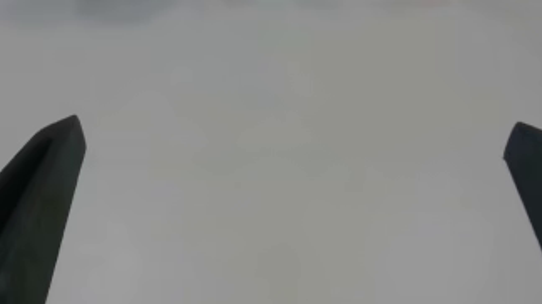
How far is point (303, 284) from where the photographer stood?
262 mm

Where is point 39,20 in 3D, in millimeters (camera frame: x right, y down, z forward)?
(-191, -108, 439)

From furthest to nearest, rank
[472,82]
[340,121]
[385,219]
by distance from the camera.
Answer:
[472,82] → [340,121] → [385,219]

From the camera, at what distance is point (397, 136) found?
0.34m

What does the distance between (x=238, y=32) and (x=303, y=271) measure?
22.9 cm

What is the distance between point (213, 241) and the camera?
28.0cm

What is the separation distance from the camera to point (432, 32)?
1.440ft

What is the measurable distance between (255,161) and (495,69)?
20.2 cm

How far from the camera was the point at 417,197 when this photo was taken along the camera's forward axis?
1.006ft

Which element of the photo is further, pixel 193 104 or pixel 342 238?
pixel 193 104

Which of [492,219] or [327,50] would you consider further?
[327,50]

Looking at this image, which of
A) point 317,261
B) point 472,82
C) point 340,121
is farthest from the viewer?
point 472,82

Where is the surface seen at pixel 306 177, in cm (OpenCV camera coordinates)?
(2.1, 1.5, 31.5)

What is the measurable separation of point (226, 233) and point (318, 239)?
4.8 cm

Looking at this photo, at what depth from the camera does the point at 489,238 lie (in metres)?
0.29

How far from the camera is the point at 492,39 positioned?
43.4cm

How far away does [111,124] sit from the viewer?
0.34 meters

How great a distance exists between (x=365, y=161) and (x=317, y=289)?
9.6 centimetres

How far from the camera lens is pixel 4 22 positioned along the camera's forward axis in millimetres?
435

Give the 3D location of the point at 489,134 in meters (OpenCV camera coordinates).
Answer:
(0.138, -0.011, 0.348)

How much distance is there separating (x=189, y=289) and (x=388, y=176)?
0.13m

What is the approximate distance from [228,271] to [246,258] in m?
0.01

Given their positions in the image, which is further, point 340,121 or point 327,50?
point 327,50
